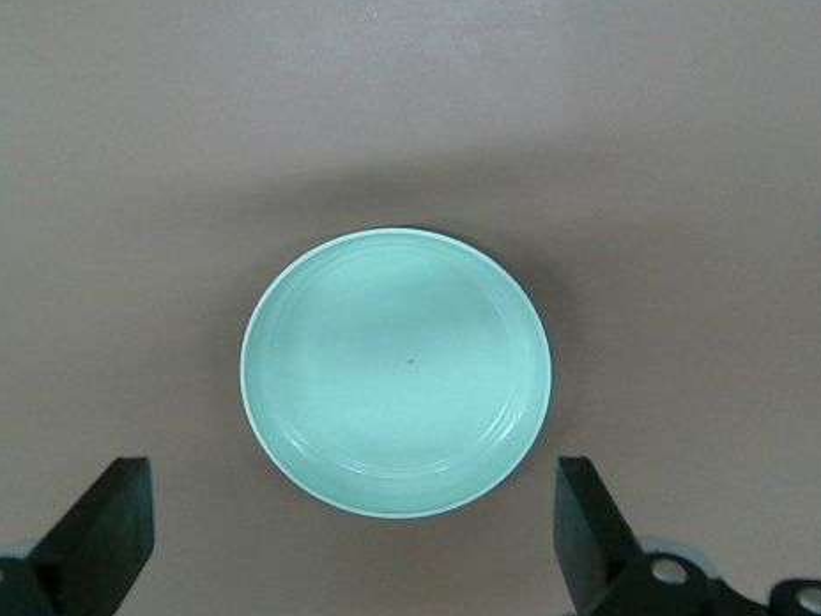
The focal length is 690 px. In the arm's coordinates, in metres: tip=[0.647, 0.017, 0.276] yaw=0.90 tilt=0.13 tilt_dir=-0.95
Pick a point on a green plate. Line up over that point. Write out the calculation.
Green plate: at (395, 369)
Where the gripper would land: (398, 215)
Error right in the image ≈ -0.003 m
Error up in the image ≈ -0.102 m
Image right, in the arm's axes = (cos(yaw), sin(yaw)) = (cos(0.90), sin(0.90)) = (0.622, 0.783)
Image up, in the arm's axes = (-sin(yaw), cos(yaw)) = (-0.783, 0.622)
Move = error right × image right + error up × image up = -0.003 × (0.622, 0.783) + (-0.102) × (-0.783, 0.622) = (0.078, -0.066) m
Target = tip + move = (0.647, 0.017) + (0.078, -0.066) = (0.725, -0.049) m
Length of the move = √(0.078² + (-0.066)²) = 0.102 m
Lined up before the move (within 0.02 m)? 0.102 ≥ 0.02, so no
